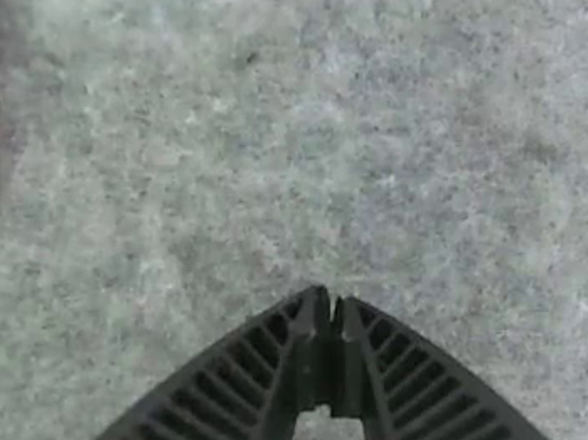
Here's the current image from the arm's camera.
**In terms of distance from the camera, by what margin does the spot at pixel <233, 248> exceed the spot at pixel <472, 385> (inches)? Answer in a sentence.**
That's about 1.6 inches.

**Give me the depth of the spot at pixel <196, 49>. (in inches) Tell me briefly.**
Close to 5.9 inches.

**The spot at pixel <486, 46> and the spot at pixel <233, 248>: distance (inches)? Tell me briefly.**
2.7 inches or so.

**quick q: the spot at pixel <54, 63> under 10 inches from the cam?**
yes

